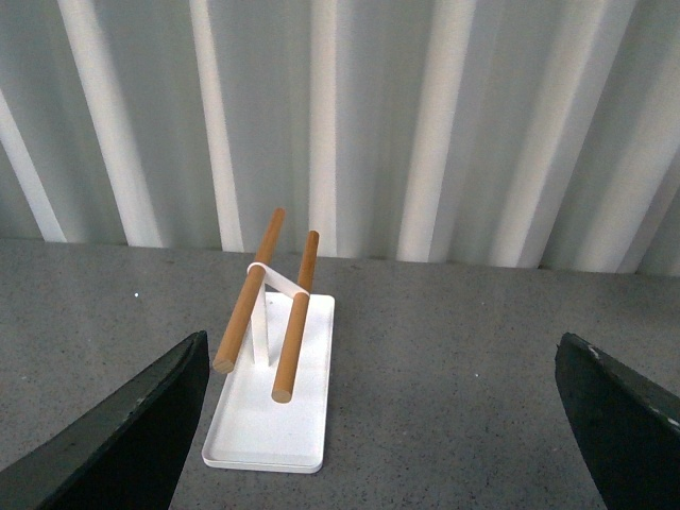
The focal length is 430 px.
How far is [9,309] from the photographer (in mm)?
547

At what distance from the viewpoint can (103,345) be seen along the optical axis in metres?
0.497

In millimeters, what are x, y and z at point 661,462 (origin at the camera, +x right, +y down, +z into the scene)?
(54, 34, 71)

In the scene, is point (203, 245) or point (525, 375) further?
point (203, 245)

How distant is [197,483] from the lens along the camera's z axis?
0.362 metres

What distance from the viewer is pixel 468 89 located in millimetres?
545

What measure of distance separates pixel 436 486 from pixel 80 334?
44.0 cm

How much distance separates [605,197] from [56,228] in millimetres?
863

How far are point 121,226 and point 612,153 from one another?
2.543ft

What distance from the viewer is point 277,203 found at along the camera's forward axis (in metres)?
0.687

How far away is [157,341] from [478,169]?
0.506m

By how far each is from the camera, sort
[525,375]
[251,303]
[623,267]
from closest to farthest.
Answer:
[251,303], [525,375], [623,267]

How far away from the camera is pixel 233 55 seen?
52.5 centimetres

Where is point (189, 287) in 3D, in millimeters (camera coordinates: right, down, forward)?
(-214, 37, 602)

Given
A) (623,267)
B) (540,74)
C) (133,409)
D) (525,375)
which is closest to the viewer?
(133,409)

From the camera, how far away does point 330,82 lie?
1.748 feet

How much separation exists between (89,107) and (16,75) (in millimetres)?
92

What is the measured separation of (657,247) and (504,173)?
29.5 centimetres

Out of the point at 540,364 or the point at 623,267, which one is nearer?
the point at 540,364

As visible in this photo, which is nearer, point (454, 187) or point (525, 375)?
point (525, 375)

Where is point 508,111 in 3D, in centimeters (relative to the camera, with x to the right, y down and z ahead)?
(23.7, -21.2, 59.4)

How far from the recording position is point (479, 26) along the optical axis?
0.503 m

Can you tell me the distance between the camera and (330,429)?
1.359 ft
